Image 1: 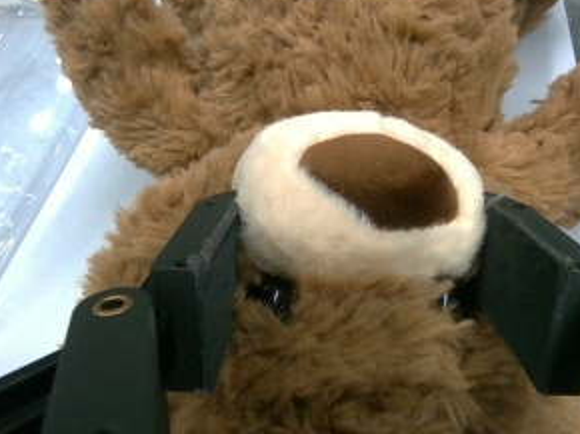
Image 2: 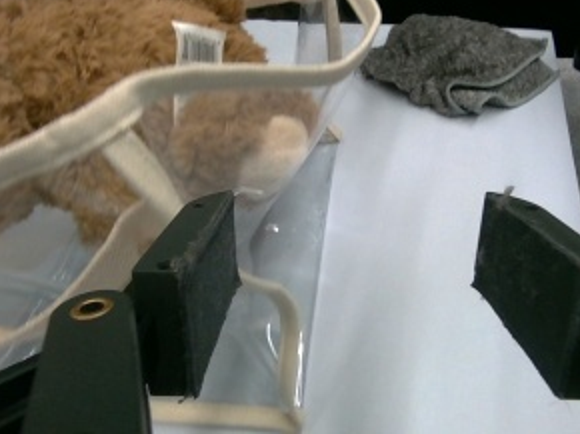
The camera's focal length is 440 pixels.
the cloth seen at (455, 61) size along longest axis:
15.9 centimetres
